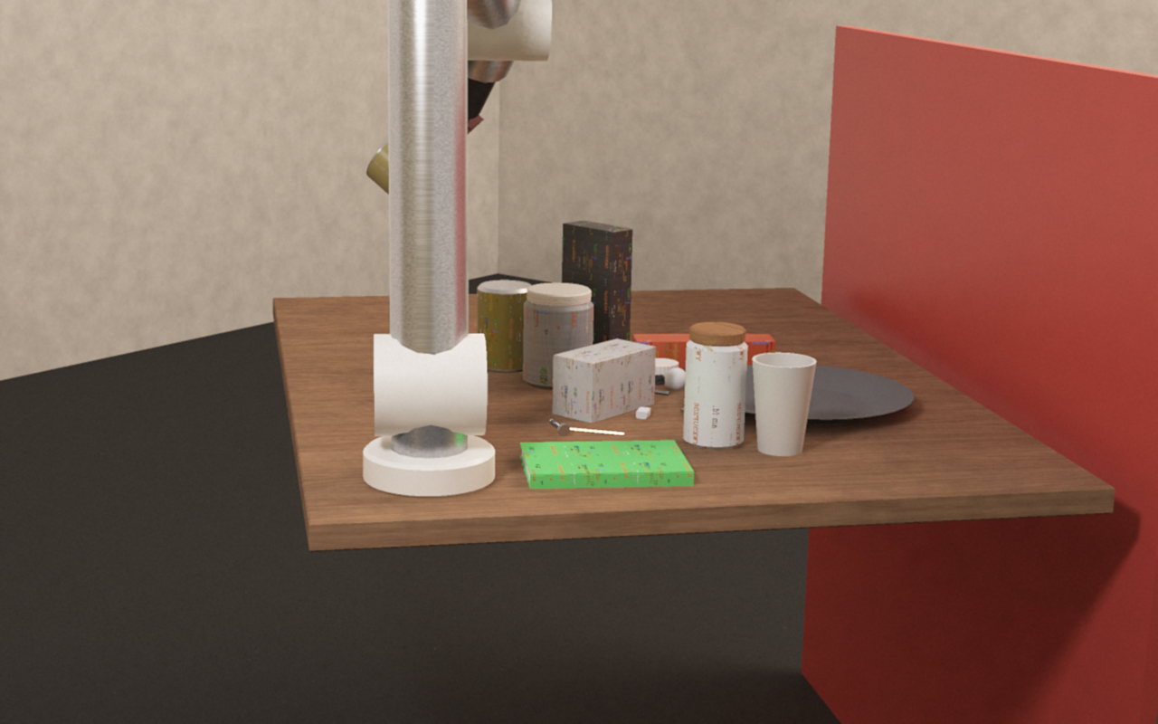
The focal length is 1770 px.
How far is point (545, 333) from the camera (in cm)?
220.4
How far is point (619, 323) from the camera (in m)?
2.328
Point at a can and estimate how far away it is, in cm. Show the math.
Pixel: (502, 323)
Opposite edges: (499, 372), (505, 281)
Span in the image = sqrt((505 - 499)^2 + (372 - 281)^2) = 91 px
Real span ≈ 11.9 cm
Distance = focal length * real span / span in the image = 1770 * 11.9 / 91 = 231.5 cm
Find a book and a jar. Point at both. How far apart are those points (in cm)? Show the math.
Book: pixel (605, 464), depth ≈ 186.5 cm
Jar: pixel (715, 385), depth ≈ 195.5 cm
Difference in the image plane ≈ 14.7 cm
Depth difference = 195.5 - 186.5 = 9.0 cm
Straight-line distance = sqrt(difference in the image plane^2 + depth difference^2) = sqrt(14.7^2 + 9.0^2) = 17.2 cm
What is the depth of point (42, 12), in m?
4.857
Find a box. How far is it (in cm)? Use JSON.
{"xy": [601, 272], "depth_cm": 231.1}
